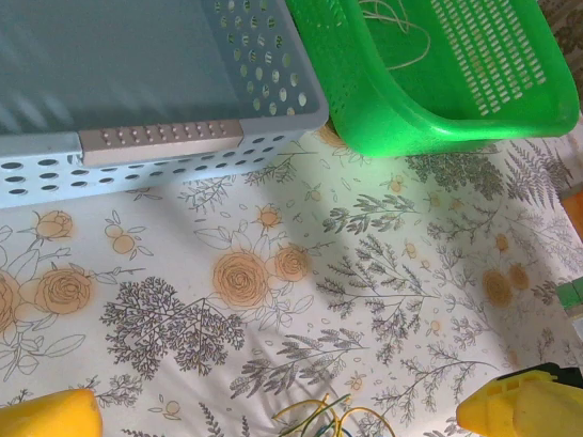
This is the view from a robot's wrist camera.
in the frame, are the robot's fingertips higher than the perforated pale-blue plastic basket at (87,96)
No.
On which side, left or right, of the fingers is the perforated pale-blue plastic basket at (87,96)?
Left.
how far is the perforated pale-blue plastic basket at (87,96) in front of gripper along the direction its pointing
22.0 cm.
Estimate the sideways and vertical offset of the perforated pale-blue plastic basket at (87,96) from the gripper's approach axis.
Left 14.2 cm, up 4.7 cm.
